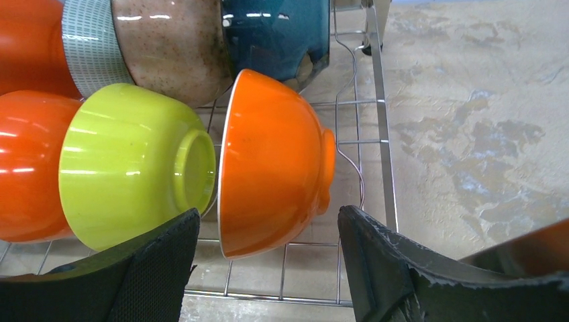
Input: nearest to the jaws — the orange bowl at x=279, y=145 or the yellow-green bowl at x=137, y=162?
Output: orange bowl
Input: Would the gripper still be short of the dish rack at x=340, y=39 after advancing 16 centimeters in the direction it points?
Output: yes
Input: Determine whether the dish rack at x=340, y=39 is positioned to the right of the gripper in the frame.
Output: yes
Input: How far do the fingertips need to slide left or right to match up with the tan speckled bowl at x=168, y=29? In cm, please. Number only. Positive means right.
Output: -7.2
